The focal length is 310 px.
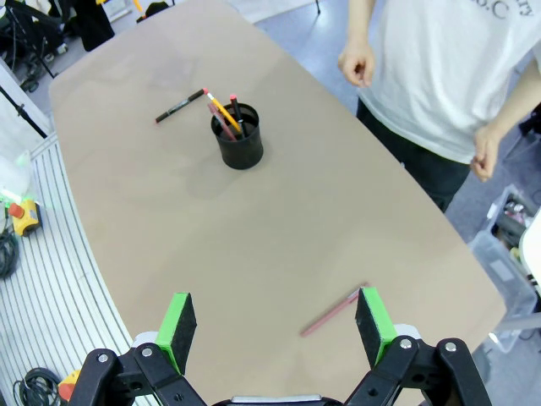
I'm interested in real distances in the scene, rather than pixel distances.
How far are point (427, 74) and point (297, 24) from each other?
78.92 inches

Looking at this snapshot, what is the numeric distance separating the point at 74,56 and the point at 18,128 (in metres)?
1.713

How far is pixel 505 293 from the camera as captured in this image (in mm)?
1308

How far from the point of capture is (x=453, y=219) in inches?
58.43

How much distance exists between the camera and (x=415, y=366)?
0.093 meters

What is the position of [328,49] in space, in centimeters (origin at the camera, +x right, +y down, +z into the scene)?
(41.2, -117.7, 199.1)

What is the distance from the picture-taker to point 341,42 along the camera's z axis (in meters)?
2.021

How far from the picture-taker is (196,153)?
1.960ft

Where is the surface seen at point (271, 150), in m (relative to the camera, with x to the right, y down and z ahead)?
(0.000, -0.120, 0.591)

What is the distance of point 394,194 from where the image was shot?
1.793 feet

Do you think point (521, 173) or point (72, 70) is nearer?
point (72, 70)

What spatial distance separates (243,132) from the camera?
1.762ft

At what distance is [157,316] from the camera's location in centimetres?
48.8

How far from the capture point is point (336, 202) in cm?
54.7

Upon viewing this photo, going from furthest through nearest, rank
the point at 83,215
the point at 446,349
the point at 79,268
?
the point at 79,268 > the point at 83,215 > the point at 446,349

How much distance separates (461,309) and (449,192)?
18.19 inches

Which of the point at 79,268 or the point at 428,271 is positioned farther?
the point at 79,268

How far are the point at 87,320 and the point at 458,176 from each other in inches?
40.47

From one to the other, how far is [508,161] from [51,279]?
2.403 metres

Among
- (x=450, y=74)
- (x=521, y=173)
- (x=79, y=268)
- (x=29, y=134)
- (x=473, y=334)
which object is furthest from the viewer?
(x=521, y=173)

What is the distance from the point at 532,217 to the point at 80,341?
78.95 inches

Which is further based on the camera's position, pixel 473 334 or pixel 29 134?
pixel 29 134

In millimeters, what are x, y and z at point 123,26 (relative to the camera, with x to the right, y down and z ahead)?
(-1303, -1633, 2141)
